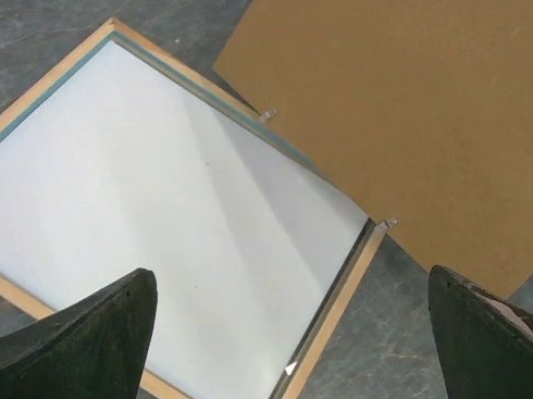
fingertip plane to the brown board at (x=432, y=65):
28.7 cm.
